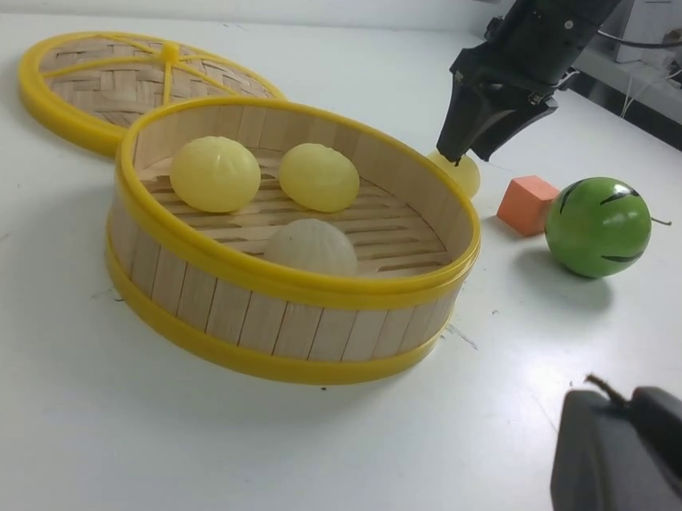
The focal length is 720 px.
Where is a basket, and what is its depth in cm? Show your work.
Location: (290, 325)
Opposite edges: (113, 200), (461, 284)
Span in pixels = sqrt((461 - 113)^2 + (284 - 200)^2) = 358 px
Actual span ≈ 19.7 cm
Distance = focal length * actual span / span in pixels = 720 * 19.7 / 358 = 39.6 cm
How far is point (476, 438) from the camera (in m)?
0.389
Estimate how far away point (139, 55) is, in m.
0.597
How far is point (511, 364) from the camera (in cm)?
45.1
